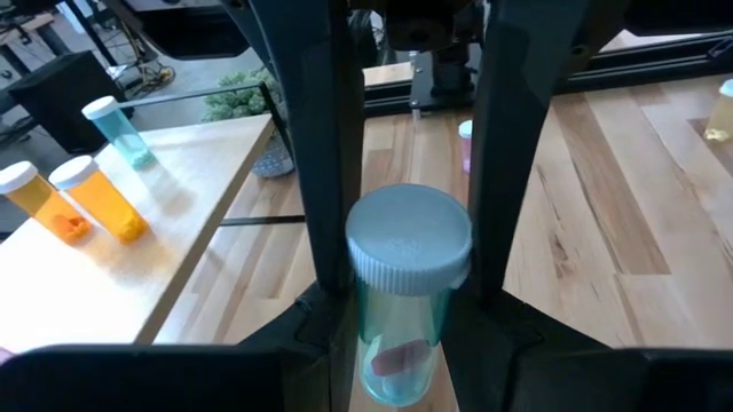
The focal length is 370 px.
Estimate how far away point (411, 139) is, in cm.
52.6
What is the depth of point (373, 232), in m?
0.081
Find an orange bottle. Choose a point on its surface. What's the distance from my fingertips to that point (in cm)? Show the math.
Where the fingertips would meet: at (403, 274), depth ≈ 11.0 cm
Orange bottle: at (77, 177), depth ≈ 22.7 cm
Forward = object depth - fingertip depth = 22.7 - 11.0 = 11.7 cm
Right of the fingertips ≈ -19.1 cm
Down from the fingertips ≈ -3.8 cm
Total distance = √(forward² + right² + down²) = √(11.7² + (-19.1)² + (-3.8)²) = 22.7 cm
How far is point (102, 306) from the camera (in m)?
0.224
